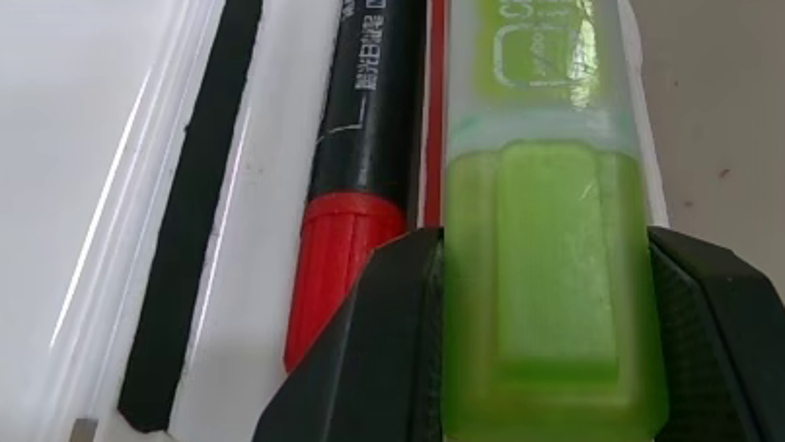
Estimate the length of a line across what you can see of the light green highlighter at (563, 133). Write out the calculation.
True size ~ 2.6 cm
Edge pixels: (448, 133), (635, 133)
Size in pixels = 635 - 448 = 187 px
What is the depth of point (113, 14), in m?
0.15
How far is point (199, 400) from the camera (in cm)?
13.3
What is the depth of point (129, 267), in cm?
13.4
